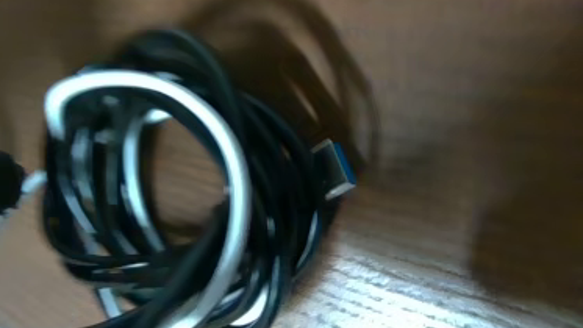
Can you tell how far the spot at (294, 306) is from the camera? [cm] Roughly 13.5 cm.
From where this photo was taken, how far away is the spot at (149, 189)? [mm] Roughly 160 mm.
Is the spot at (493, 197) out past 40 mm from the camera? Yes.
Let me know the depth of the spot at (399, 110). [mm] The camera is 116 mm from the spot at (399, 110).
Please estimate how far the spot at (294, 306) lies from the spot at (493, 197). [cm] approx 5.9 cm
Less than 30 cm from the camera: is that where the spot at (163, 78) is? Yes.
